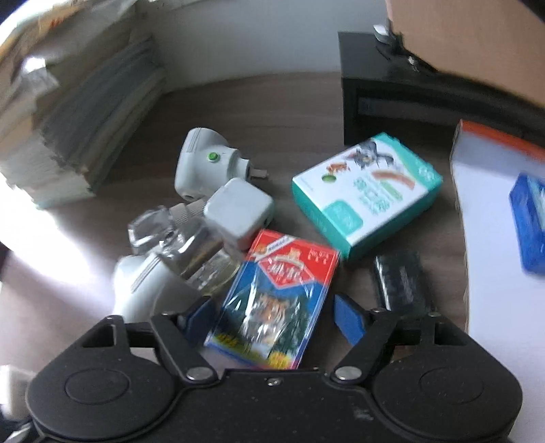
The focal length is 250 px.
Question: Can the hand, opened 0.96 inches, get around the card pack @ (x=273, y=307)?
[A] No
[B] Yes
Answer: [A]

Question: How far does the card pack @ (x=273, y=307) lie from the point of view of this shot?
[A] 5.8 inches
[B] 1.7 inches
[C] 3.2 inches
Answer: [A]

